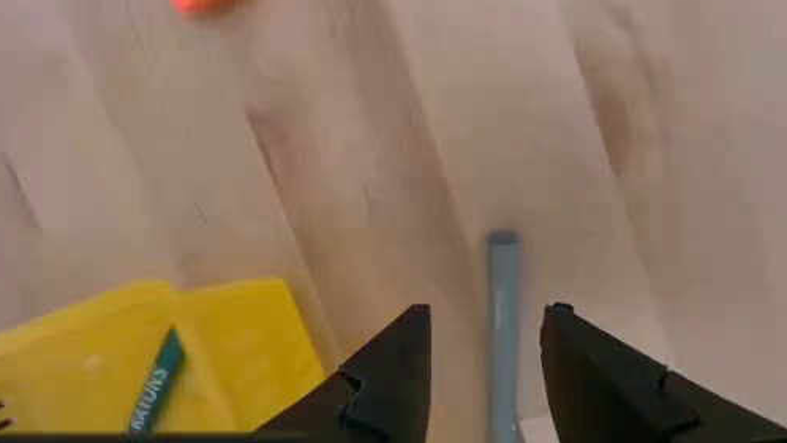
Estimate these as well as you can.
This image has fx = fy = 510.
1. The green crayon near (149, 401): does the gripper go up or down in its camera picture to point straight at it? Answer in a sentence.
In the wrist camera image, pointing straight at the green crayon near (149, 401) requires the gripper to move down.
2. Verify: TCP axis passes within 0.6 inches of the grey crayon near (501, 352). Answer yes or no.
no
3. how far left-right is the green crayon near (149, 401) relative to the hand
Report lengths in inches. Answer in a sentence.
Compared with the fingertips, the green crayon near (149, 401) sits off to the side by 4.3 inches to the left.
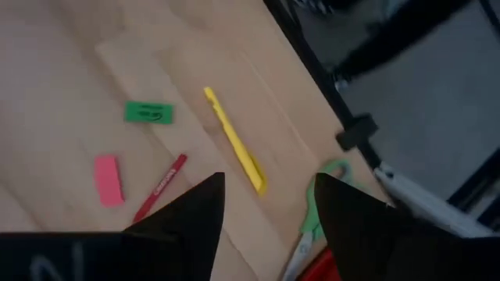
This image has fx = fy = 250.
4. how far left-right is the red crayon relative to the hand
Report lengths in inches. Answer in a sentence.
Compared with the fingertips, the red crayon sits off to the side by 4.2 inches to the left.
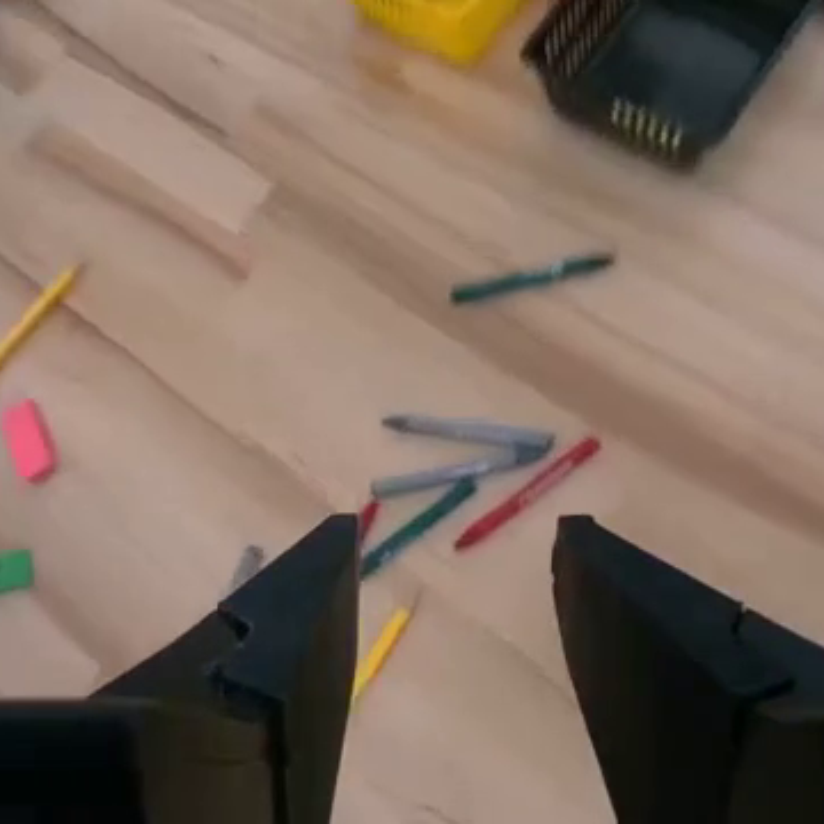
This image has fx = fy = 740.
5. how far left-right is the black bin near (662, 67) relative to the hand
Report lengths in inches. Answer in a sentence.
Compared with the fingertips, the black bin near (662, 67) sits off to the side by 5.5 inches to the right.
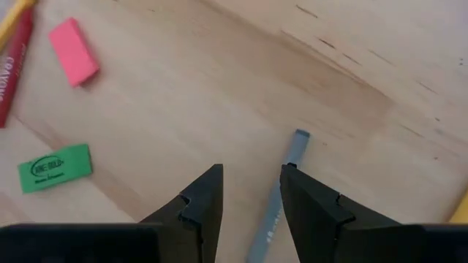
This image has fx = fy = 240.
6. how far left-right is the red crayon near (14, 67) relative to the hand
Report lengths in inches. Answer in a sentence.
Compared with the fingertips, the red crayon near (14, 67) sits off to the side by 6.6 inches to the left.
